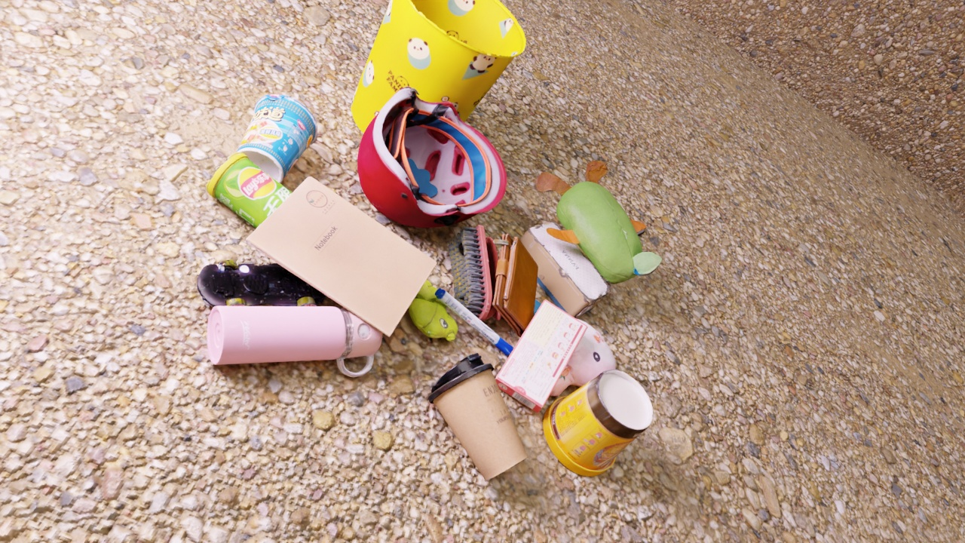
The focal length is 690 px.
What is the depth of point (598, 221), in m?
1.149
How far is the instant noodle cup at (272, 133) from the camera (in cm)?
98.9
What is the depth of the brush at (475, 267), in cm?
104.4
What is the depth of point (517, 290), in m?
1.031
